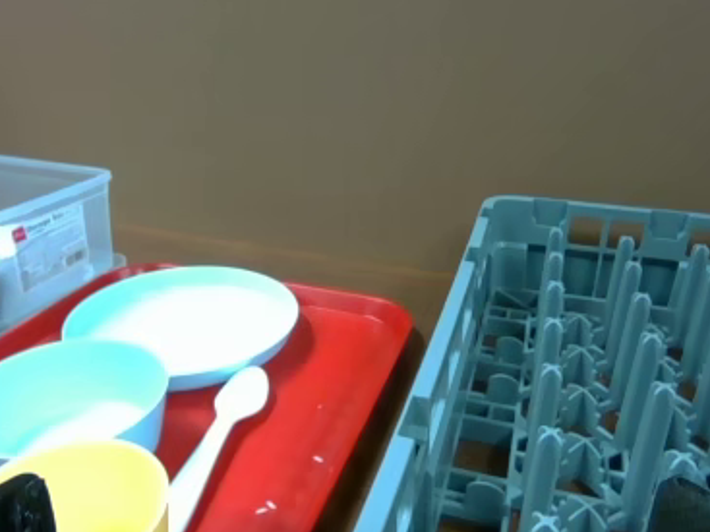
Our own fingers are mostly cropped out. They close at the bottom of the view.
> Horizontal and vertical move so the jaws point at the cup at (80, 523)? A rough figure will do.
Left 115 millimetres, down 132 millimetres
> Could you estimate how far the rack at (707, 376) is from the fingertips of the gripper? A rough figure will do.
411 millimetres
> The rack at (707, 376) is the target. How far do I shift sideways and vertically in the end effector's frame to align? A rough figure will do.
Right 240 millimetres, down 167 millimetres
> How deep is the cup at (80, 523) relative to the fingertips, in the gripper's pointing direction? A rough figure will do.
122 millimetres
